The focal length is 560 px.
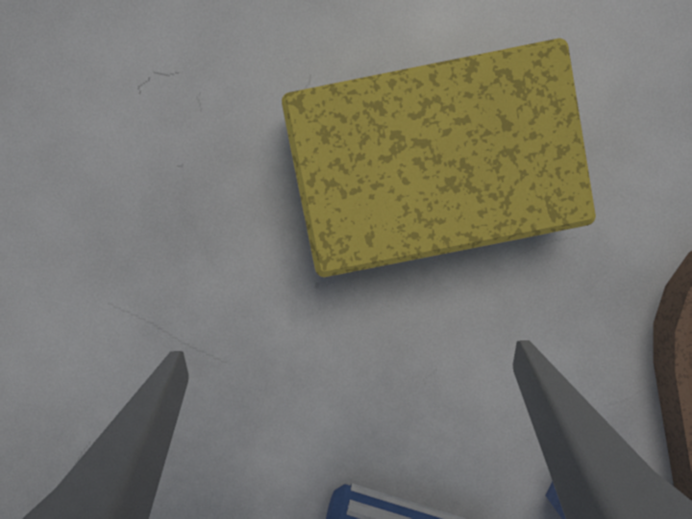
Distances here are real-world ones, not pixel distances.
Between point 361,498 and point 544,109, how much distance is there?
0.143 metres

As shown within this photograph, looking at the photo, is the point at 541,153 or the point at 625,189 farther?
the point at 625,189

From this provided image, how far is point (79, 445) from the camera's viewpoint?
0.677 feet

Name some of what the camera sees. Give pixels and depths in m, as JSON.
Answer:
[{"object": "sponge", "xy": [440, 158], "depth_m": 0.171}]

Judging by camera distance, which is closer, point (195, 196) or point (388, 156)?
point (388, 156)

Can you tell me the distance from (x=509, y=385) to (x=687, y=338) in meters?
0.066

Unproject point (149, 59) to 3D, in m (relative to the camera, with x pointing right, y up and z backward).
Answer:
(-0.069, 0.071, -0.196)

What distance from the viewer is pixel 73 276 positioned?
201mm

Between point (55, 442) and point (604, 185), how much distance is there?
22.2 cm

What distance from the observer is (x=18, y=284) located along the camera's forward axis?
0.202 m

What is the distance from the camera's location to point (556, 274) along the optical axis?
0.202 m

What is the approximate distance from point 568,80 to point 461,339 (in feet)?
0.309

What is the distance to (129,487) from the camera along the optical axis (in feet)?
0.306

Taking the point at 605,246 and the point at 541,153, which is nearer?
the point at 541,153

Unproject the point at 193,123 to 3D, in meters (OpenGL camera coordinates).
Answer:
(-0.054, 0.048, -0.197)

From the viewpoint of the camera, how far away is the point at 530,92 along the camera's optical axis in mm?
169

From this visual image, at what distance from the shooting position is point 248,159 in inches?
7.81

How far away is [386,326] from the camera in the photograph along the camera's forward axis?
203 mm
